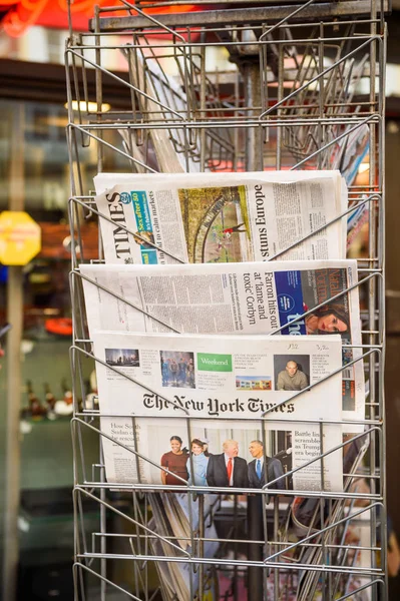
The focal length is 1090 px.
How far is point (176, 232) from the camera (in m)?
1.842
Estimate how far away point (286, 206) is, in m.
1.805
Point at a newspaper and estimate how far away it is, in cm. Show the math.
Position in the image: (235, 304)
Edge pixels: (84, 283), (359, 322)
Span in the image = √((359 − 84)² + (322 − 283)²) = 278 px
Actual span ≈ 46.0 cm
Depth = focal length × actual span / span in the image = 1090 × 46.0 / 278 = 180.4 cm
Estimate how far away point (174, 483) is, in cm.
188.1
